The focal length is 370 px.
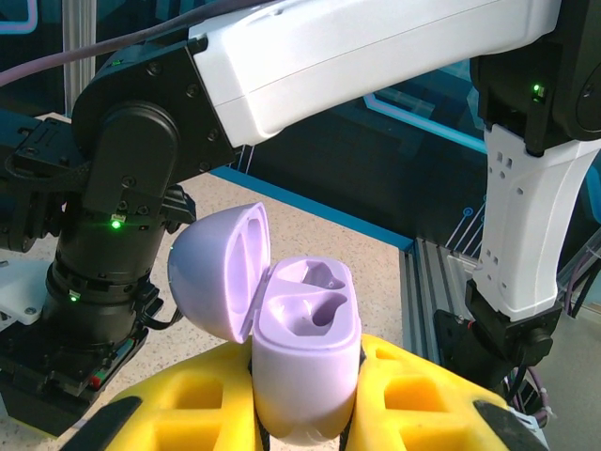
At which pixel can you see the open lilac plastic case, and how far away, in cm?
(305, 325), 7.3 cm

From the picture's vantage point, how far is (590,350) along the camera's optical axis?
0.595 m

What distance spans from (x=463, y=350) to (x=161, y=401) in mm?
442

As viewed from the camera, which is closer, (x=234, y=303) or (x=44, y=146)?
(x=234, y=303)

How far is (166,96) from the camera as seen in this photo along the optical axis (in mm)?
160

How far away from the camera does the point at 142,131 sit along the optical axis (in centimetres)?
15.4

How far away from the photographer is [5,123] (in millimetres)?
183

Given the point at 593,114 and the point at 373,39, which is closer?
the point at 373,39

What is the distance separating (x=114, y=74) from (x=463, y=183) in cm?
63.3

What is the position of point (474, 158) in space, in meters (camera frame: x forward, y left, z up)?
(0.638, -0.306, 0.117)

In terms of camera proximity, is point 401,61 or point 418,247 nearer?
point 401,61

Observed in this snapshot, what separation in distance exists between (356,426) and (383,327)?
0.447 meters

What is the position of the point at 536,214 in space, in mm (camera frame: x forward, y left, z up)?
(284, -185, 8)

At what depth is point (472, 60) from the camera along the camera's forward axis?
0.261 metres

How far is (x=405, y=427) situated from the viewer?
0.055m

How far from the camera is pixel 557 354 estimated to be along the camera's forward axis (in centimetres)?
56.1

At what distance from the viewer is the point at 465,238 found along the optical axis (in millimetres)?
709

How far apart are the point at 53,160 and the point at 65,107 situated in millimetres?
674
